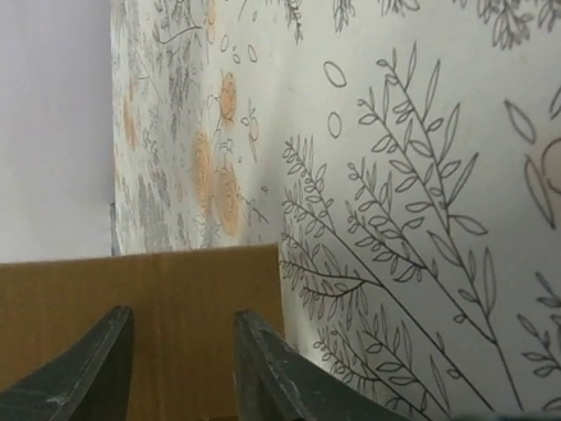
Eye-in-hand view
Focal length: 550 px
Given the spot at pixel <422, 352> and the spot at pixel <537, 28>, the farther one from the lens is the spot at pixel <422, 352>.
Given the spot at pixel <215, 352> and the spot at pixel <125, 40>, the farther one from the lens is the spot at pixel <125, 40>.
Given the spot at pixel <534, 394> and the spot at pixel <355, 37>, the farther one from the lens is the spot at pixel <355, 37>.
In the real scene, the spot at pixel <355, 37> and the spot at pixel <215, 352> are separated by 0.087 m, point to point.
Measured point to point, the spot at pixel <422, 352> and the spot at pixel <125, 40> are 0.421 m apart.
Along the camera's viewing axis, the spot at pixel <297, 396> is 0.083 m out.
Taking depth into account, the spot at pixel <534, 394> and the spot at pixel <297, 396> are 0.034 m apart.
